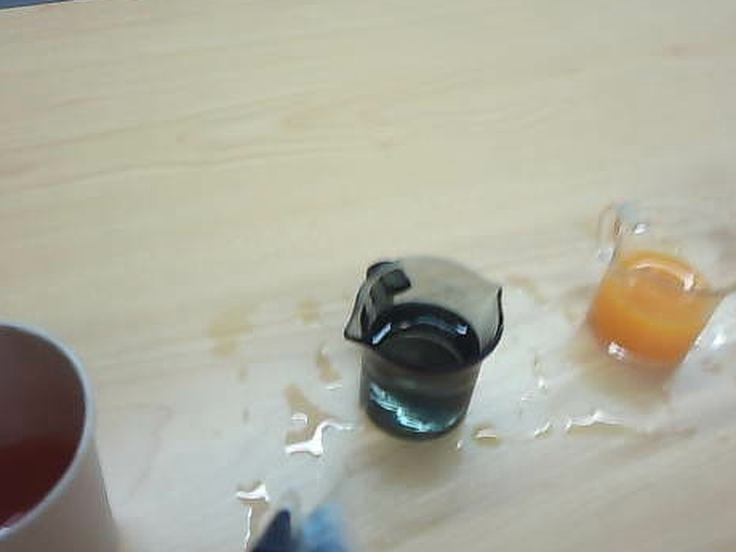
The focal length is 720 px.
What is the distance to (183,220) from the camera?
1.307 feet

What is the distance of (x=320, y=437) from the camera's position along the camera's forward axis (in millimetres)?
315

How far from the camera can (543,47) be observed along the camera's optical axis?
1.779ft

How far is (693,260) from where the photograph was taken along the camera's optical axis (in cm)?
40.2

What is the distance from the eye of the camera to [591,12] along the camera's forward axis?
0.58m

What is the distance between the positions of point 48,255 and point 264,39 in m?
0.24

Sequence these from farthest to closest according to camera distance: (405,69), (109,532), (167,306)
(405,69) → (167,306) → (109,532)

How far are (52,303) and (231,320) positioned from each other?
0.09m

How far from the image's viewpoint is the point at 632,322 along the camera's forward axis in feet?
1.10

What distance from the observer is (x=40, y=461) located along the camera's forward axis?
0.28 meters

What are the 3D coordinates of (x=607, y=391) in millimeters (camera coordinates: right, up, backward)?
(111, -53, -340)

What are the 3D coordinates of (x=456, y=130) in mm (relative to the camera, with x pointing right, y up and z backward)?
(58, 95, -468)

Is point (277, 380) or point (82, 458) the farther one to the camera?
point (277, 380)

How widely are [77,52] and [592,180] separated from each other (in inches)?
14.03

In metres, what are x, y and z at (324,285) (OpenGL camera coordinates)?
(-0.023, -0.005, -0.372)

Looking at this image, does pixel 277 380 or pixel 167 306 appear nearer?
pixel 277 380

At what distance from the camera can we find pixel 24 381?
0.801 ft

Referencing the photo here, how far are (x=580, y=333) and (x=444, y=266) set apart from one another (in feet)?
0.32

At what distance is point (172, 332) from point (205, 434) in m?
0.06

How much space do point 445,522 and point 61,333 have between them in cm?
19.5

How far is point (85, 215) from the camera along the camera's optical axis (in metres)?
0.40

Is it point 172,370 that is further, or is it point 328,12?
point 328,12

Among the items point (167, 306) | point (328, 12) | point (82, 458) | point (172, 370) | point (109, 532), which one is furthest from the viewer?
point (328, 12)
